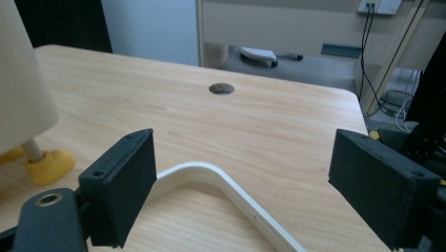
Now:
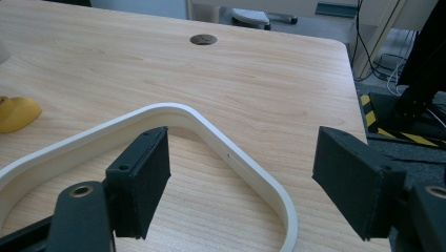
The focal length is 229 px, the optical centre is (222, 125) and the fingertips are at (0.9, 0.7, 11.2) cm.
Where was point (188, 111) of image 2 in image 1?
[213, 170]
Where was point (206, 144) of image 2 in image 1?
[231, 202]
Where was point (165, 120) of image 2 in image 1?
[192, 177]
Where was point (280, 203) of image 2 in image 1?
out of view
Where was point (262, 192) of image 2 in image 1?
out of view
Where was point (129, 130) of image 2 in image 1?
[162, 188]
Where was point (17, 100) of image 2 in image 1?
[55, 153]
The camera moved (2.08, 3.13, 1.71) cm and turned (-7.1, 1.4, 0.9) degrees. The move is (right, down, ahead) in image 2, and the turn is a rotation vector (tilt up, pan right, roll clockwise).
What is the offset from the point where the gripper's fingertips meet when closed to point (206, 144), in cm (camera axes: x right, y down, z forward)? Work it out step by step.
In image 1: (231, 202)
Lens distortion: small
Without the rotation = (231, 202) rotated by (7.1, -1.4, -0.9) degrees = (226, 171)
Disparity in y = 171 - 144 = 27 px
Pixels from centre = 171 - 125 = 46 px
Depth = (focal length * move down - pixels from centre * move ahead) / disparity = (229 * 3.13 - 46 * 1.71) / 27 = (716.77 - 78.66) / 27 = 638.11 / 27 = 23.6 cm
Right of the camera = (x - centre x) * depth / focal length = (206 - 222) * 23.6 / 229 = -1.6 cm
Down from the camera = (y - centre y) * depth / focal length = (144 - 125) * 23.6 / 229 = 2.0 cm
Offset = (right, down, depth) - fingertips = (-1.6, 2.0, 23.6) - (0.9, 0.7, 11.2) = (-2.5, 1.3, 12.4) cm
Would the fingertips close on that exact spot? no
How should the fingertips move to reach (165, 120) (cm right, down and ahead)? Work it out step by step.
In image 1: (192, 177)
Lens distortion: small
Without the rotation = (192, 177) rotated by (7.1, -1.4, -0.9) degrees = (188, 148)
Disparity in y = 148 - 120 = 28 px
Pixels from centre = 148 - 125 = 23 px
Depth = (focal length * move down - pixels from centre * move ahead) / disparity = (229 * 3.13 - 23 * 1.71) / 28 = (716.77 - 39.33) / 28 = 677.44 / 28 = 24.2 cm
Right of the camera = (x - centre x) * depth / focal length = (165 - 222) * 24.2 / 229 = -6.0 cm
Down from the camera = (y - centre y) * depth / focal length = (120 - 125) * 24.2 / 229 = -0.5 cm
Offset = (right, down, depth) - fingertips = (-6.0, -0.5, 24.2) - (0.9, 0.7, 11.2) = (-6.9, -1.2, 13.0) cm
Would the fingertips close on that exact spot? no
